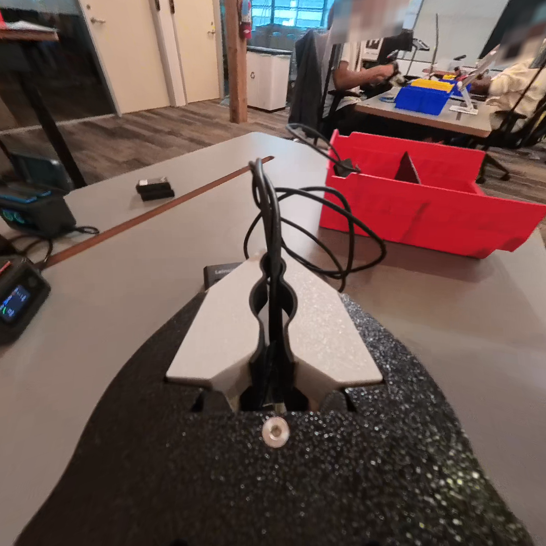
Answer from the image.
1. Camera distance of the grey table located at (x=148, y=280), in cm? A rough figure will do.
Maybe 29 cm.
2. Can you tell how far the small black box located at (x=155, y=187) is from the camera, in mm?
Maybe 410 mm.
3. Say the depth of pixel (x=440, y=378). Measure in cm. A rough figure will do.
The depth is 23 cm.
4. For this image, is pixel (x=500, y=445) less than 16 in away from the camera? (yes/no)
yes
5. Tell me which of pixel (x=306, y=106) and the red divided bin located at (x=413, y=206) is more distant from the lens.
That would be pixel (x=306, y=106).
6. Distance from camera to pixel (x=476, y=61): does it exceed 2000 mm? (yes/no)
yes
